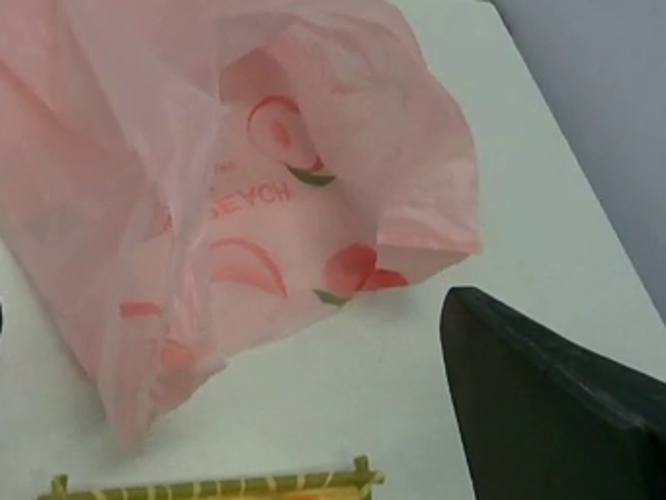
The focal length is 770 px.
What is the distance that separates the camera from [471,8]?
3.091 ft

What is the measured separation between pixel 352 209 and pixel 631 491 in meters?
0.54

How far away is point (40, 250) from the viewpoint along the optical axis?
467 millimetres

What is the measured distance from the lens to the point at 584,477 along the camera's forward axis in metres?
0.09

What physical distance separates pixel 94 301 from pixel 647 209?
0.63 metres

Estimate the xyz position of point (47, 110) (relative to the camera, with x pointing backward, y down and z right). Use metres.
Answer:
(-0.497, -0.095, -0.194)

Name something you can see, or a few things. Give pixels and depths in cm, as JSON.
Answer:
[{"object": "bag", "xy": [198, 161], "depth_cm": 36.2}]

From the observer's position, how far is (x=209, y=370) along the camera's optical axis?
372 millimetres

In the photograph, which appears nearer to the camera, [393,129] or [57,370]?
[57,370]

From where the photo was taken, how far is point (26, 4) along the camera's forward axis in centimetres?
53.0

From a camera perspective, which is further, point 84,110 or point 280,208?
point 280,208

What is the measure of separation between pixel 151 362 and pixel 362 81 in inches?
11.43

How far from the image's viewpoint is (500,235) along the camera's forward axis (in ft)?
2.43

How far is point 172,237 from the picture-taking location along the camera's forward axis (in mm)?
354

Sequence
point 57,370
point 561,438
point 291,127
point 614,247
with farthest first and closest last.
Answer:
point 614,247 > point 291,127 > point 57,370 > point 561,438

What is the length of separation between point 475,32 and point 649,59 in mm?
192

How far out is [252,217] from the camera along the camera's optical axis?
577mm

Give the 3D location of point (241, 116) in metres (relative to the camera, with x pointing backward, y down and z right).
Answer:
(-0.613, -0.109, -0.075)
